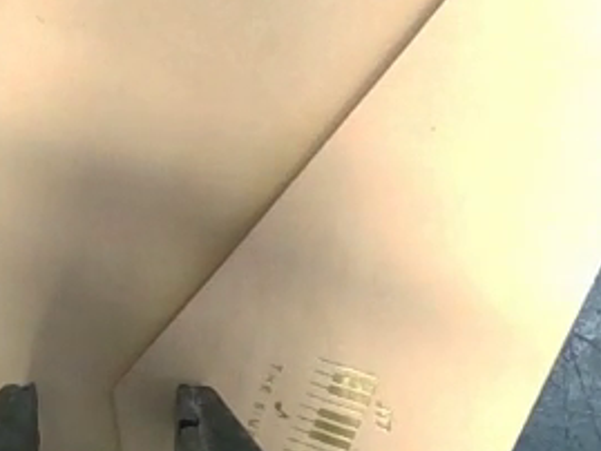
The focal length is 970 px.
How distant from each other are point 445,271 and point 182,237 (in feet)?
0.12

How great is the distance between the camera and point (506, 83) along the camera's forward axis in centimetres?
13.3

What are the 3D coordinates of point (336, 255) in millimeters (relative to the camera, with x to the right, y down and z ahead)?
(5, 4, 141)

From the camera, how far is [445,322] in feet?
0.47

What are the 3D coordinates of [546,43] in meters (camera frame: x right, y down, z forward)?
(0.030, -0.023, 0.131)

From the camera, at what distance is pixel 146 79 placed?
13.5cm

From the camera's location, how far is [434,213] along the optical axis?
13.8 centimetres

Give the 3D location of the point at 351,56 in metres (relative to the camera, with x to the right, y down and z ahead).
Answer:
(0.006, -0.022, 0.133)

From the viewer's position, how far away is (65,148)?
0.454 feet

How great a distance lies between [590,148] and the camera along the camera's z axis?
0.14 meters

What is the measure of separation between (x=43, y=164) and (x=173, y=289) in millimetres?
27

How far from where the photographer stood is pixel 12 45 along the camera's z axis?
0.13m

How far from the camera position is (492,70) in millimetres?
132

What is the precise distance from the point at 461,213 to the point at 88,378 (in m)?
0.06

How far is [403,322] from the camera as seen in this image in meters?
0.14

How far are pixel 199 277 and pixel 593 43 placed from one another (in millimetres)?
61

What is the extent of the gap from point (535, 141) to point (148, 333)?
6.1 centimetres
